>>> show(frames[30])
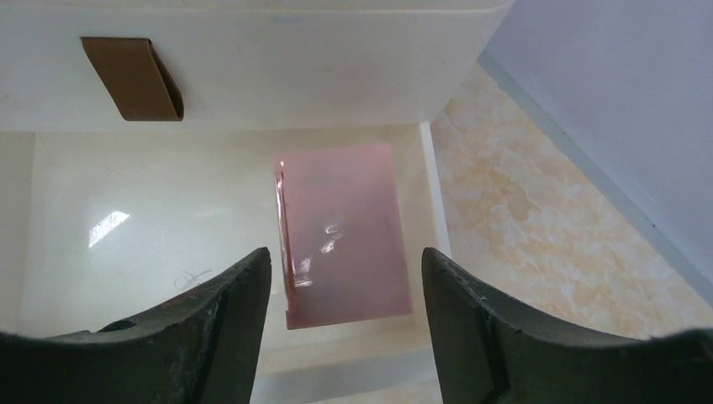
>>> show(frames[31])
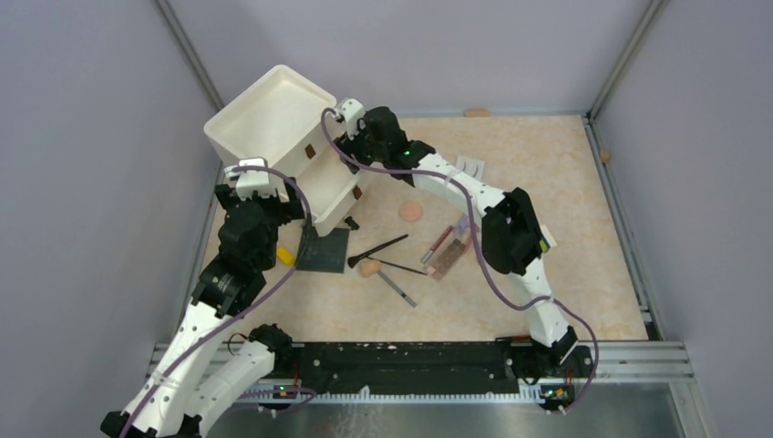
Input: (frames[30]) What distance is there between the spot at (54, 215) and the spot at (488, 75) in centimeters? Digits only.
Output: 39.4
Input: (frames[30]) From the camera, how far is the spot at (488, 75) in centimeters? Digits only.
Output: 38.9
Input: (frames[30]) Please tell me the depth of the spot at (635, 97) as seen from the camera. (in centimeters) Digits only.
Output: 32.6
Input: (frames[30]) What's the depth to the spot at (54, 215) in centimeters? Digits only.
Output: 21.6
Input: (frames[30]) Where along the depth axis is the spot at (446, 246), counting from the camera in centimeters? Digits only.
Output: 17.6
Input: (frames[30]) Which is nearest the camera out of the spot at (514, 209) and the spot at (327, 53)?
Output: spot at (327, 53)
